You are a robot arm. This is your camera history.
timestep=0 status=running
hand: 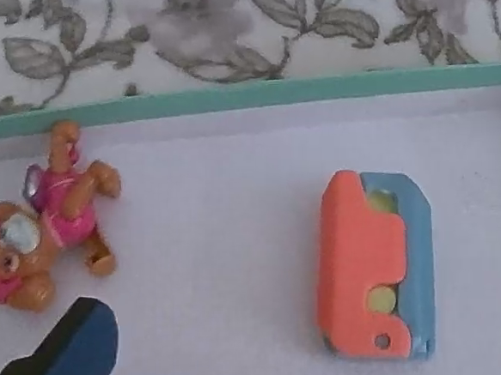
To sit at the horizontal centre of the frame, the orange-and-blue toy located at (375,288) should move left.
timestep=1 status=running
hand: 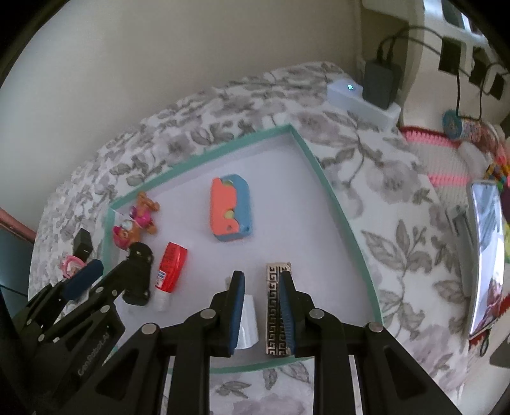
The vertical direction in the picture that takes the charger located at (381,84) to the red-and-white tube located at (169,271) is down.
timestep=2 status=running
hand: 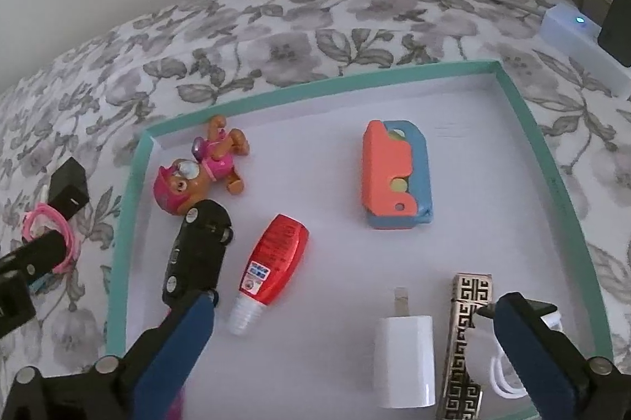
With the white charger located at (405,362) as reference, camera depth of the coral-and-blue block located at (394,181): farther.
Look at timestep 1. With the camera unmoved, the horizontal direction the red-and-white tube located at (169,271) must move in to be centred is right.
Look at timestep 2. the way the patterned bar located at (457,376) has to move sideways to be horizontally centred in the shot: left.
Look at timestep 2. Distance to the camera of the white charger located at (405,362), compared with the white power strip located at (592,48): closer.
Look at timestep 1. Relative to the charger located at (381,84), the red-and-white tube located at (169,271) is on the left in the image.
